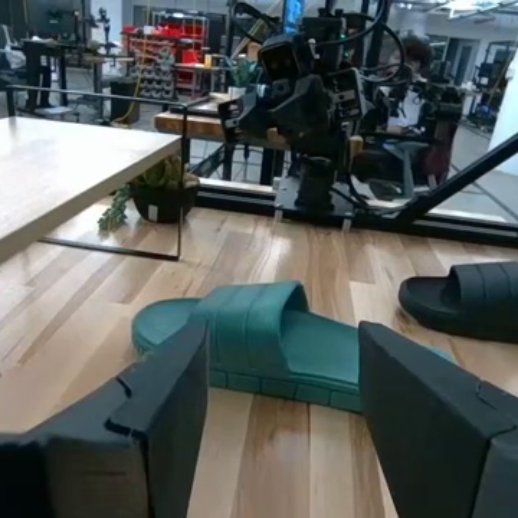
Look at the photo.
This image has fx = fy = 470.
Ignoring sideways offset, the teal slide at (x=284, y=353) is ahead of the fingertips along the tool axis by 21cm.
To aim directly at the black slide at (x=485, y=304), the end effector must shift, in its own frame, down.
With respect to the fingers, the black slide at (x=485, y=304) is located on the right.
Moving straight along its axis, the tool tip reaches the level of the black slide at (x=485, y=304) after 32cm.
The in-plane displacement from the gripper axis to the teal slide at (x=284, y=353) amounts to 2cm right and 13cm down.
